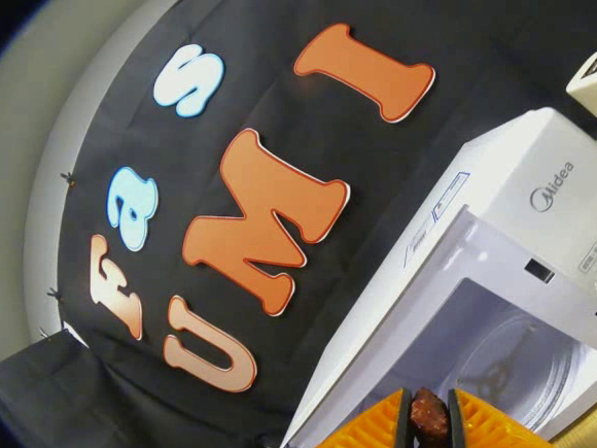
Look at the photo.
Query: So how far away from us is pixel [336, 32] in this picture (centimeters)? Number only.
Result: 60.7
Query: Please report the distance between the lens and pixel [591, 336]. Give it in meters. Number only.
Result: 0.144
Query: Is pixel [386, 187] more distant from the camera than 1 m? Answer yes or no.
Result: no
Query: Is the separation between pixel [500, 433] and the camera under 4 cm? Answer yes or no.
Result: no
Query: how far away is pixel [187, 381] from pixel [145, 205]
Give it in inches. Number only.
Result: 21.1
